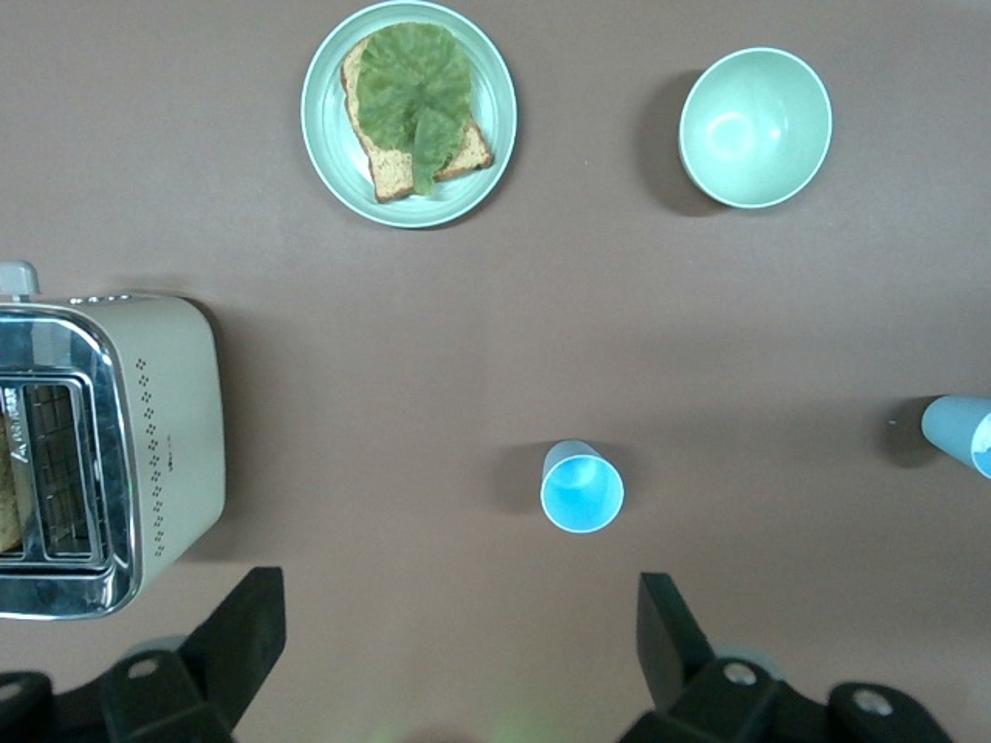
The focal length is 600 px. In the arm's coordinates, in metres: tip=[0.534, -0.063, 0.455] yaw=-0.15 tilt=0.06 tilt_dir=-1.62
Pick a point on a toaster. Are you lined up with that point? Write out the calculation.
Toaster: pixel (112, 432)
Going straight down, the gripper lands at: (487, 371)
Offset right in the picture ≈ -0.282 m
Offset up in the picture ≈ -0.016 m
Picture right, in the arm's axes = (cos(yaw), sin(yaw)) = (cos(-0.15), sin(-0.15)) = (0.989, -0.149)
Picture up, in the arm's axes = (-sin(yaw), cos(yaw)) = (0.149, 0.989)
Move = offset right × picture right + offset up × picture up = -0.282 × (0.989, -0.149) + (-0.016) × (0.149, 0.989) = (-0.281, 0.026) m
New position = tip + move = (0.534, -0.063) + (-0.281, 0.026) = (0.253, -0.037) m
Distance to move = √((-0.281)² + 0.026²) = 0.282 m
Lined up (within 0.02 m)? 0.282 ≥ 0.02, so no
